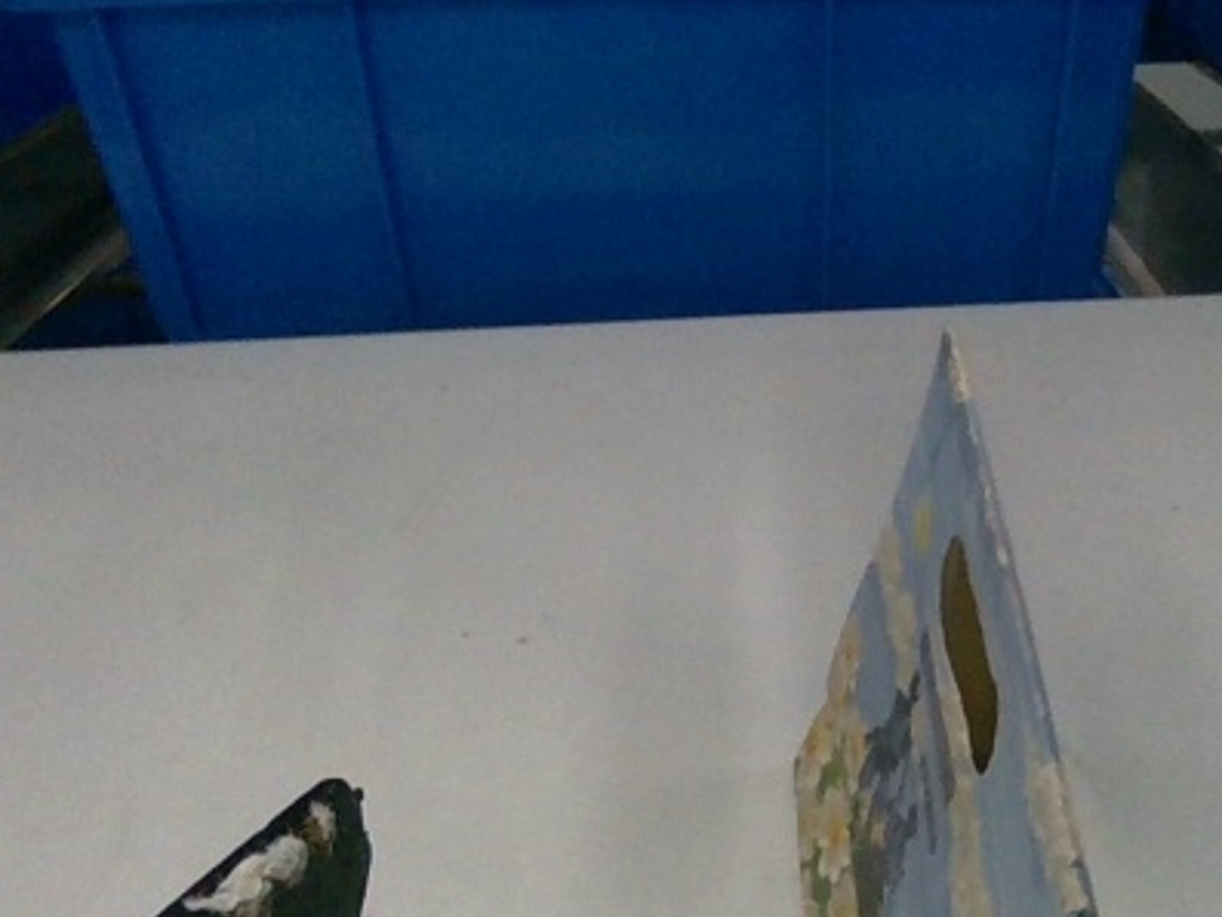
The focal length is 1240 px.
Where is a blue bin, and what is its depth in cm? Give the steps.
Pixel: (595, 63)
Endpoints: (77, 101), (1141, 49)
Size in pixels = √((1141 − 77)² + (101 − 49)²) = 1065 px
Physical size ≈ 44.0 cm
Depth = focal length × physical size / size in pixels = 1240 × 44.0 / 1065 = 51.2 cm
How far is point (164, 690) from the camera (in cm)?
36.8
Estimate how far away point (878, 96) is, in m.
0.513
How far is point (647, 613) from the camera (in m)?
0.388
